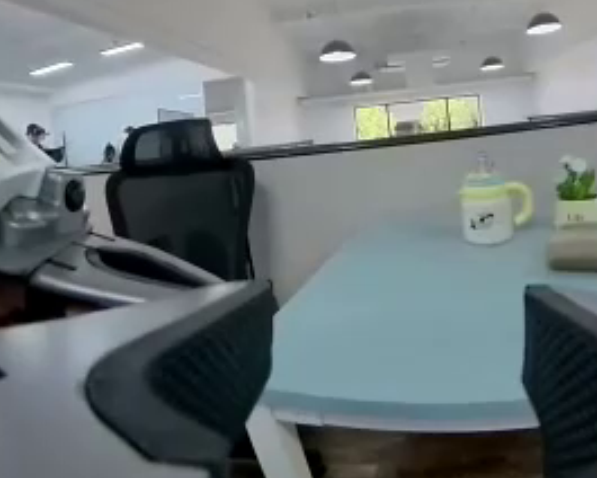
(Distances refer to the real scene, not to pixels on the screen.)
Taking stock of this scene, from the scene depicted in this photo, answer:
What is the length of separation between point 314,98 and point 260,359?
251.30 inches

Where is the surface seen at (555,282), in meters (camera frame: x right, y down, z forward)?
(0.412, 0.101, 0.482)

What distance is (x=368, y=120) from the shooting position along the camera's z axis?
5.82 metres

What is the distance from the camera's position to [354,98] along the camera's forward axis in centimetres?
583.5

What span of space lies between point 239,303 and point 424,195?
43.17 inches

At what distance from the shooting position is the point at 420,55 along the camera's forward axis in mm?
5404

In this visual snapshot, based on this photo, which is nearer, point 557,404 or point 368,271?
point 557,404

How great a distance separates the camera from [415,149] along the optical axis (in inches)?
41.47

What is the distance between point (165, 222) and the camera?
1.15 metres

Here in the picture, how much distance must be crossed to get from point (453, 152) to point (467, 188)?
14.83 inches

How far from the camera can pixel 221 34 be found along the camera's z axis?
409.7cm

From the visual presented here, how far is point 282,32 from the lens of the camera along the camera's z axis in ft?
16.82

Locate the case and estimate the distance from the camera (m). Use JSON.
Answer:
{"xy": [591, 253], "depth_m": 0.448}

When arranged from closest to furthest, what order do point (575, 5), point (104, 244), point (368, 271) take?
point (104, 244) → point (368, 271) → point (575, 5)

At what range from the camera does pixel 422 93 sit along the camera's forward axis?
5.60 metres

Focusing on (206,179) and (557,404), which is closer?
(557,404)

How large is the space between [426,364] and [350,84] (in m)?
6.23

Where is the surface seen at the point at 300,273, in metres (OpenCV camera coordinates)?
(0.007, 0.127, 1.296)
